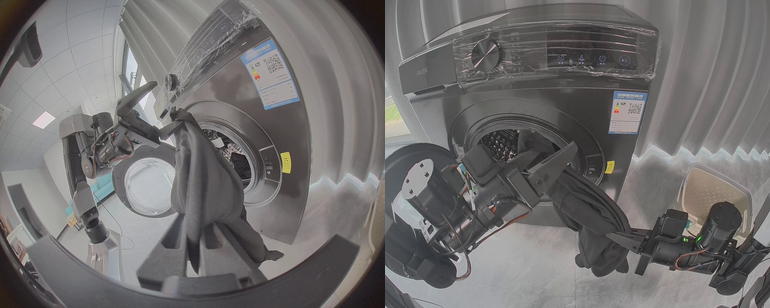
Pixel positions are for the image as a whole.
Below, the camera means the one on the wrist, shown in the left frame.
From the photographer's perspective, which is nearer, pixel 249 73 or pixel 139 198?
pixel 249 73

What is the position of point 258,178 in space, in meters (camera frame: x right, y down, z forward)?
(0.194, 0.074, 0.271)

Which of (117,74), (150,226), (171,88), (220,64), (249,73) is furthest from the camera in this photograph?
(117,74)

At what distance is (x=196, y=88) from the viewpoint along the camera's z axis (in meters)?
0.251

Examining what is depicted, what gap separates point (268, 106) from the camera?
154 mm

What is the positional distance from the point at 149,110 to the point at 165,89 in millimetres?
2254

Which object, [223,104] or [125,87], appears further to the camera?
[125,87]

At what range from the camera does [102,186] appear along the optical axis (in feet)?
8.724

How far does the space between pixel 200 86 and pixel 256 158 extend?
235 mm

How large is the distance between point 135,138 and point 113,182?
462 millimetres

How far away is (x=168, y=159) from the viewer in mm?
511

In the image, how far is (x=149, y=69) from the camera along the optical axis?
2.959 ft

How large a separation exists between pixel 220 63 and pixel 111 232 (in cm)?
65.0

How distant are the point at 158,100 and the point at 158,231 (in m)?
0.981

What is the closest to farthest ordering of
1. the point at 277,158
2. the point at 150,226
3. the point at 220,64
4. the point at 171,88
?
the point at 220,64 → the point at 277,158 → the point at 171,88 → the point at 150,226

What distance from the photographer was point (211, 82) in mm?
212

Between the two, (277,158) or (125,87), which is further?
(125,87)

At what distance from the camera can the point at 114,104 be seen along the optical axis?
9.756 feet

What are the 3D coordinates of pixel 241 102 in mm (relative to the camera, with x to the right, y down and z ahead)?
(102, -107, 191)

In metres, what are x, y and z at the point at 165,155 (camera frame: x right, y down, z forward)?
(-0.134, 0.009, 0.505)

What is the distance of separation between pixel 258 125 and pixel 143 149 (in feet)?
1.554

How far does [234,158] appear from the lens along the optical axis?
542 mm

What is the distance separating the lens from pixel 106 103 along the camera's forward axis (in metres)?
2.642
